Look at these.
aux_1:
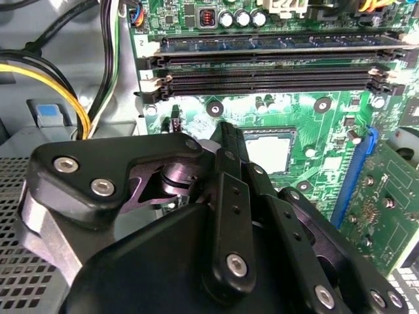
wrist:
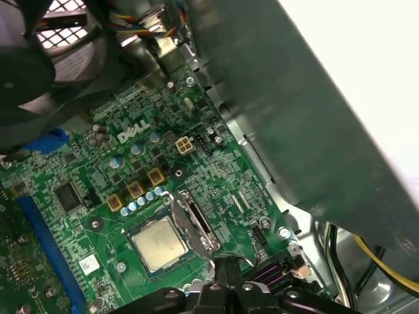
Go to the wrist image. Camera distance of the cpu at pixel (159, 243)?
Approx. 186 mm.

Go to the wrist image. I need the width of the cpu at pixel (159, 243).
Approx. 31 mm.

